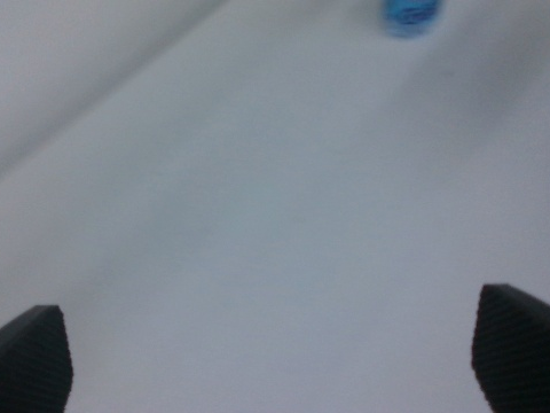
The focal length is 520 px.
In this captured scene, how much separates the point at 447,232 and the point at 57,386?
430 mm

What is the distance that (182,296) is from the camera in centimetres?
47.7

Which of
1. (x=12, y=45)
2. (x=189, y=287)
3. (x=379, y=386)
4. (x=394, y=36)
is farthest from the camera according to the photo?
(x=394, y=36)

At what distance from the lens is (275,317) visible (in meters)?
0.457

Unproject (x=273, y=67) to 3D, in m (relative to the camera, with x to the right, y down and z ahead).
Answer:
(-0.002, -0.166, 0.618)

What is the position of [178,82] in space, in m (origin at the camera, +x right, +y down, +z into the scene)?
(-0.117, -0.150, 0.624)

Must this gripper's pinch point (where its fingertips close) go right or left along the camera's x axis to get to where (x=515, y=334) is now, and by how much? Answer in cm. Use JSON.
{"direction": "right", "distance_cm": 4.5}

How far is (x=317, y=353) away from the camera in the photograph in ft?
1.433

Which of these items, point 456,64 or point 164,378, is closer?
point 164,378

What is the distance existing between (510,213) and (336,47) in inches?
10.96

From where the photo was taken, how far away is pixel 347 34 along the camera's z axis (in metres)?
0.631

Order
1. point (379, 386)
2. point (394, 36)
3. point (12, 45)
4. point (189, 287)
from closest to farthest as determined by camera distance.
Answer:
point (379, 386)
point (189, 287)
point (12, 45)
point (394, 36)

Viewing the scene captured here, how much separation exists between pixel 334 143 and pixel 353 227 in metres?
0.102

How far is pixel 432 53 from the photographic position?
60.0 cm

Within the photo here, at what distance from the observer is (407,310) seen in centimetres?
44.8

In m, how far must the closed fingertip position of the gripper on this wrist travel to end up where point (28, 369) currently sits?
0.051

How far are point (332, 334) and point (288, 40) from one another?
369mm

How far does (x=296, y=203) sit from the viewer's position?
0.516 metres

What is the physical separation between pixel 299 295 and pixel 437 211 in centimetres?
15.3

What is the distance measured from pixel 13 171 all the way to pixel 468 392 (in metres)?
0.512

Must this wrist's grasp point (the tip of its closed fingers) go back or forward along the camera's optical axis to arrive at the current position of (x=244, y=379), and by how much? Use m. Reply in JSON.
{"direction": "forward", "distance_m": 0.314}

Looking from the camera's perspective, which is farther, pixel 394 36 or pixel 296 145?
pixel 394 36

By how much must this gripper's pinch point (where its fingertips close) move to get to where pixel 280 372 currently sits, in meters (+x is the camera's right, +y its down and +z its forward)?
(0.005, 0.109, 0.313)

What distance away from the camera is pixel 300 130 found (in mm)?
564

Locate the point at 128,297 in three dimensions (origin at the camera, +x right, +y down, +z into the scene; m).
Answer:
(-0.137, 0.086, 0.482)

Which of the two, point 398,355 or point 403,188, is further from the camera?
point 403,188

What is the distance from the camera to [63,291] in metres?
0.493
